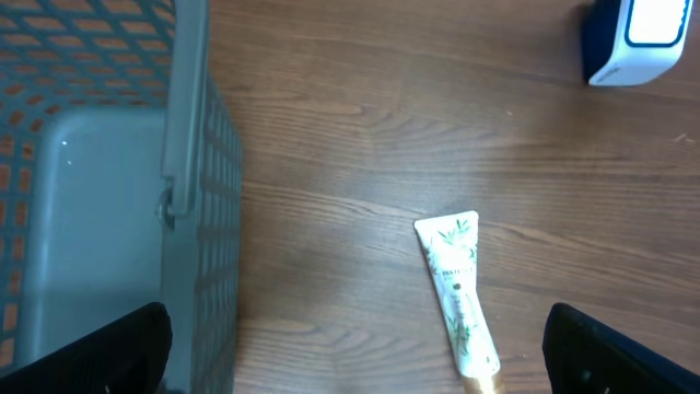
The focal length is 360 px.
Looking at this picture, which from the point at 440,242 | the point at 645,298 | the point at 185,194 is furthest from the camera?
the point at 645,298

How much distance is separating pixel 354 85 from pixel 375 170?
4.55 inches

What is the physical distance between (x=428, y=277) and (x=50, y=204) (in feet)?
1.555

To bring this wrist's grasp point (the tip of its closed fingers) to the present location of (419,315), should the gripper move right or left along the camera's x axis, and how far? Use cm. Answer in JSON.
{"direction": "right", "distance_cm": 8.7}

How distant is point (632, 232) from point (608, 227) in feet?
0.114

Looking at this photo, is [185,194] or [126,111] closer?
[185,194]

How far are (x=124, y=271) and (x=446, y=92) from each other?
1.535 ft

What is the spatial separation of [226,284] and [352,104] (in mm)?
269

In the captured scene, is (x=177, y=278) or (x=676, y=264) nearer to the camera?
(x=177, y=278)

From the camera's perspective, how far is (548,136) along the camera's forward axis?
48.0 centimetres

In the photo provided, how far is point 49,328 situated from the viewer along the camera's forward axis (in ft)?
1.361

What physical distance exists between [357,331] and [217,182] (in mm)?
265

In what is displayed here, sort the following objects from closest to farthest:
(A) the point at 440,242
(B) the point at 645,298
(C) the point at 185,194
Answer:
(C) the point at 185,194 < (A) the point at 440,242 < (B) the point at 645,298

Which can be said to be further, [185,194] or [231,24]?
[231,24]

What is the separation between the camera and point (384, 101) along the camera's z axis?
1.543 ft

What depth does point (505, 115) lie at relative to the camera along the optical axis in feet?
1.570

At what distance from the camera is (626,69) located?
449 mm

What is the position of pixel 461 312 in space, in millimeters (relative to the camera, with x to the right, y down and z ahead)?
(128, 134, 412)

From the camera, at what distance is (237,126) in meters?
0.455

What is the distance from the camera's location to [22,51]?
307mm

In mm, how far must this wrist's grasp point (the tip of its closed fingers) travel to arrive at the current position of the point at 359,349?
381

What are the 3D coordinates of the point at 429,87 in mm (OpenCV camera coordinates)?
(105, -148, 476)

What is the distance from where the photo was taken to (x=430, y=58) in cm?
47.9

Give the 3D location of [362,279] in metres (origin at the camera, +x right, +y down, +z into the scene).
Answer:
(0.014, 0.104, 0.450)

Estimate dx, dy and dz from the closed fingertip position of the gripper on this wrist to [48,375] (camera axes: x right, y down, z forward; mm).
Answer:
(-51, -3, -35)

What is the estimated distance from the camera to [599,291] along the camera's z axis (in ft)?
1.530

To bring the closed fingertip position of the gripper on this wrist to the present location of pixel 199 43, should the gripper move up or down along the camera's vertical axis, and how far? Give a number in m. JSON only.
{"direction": "up", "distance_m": 0.112}
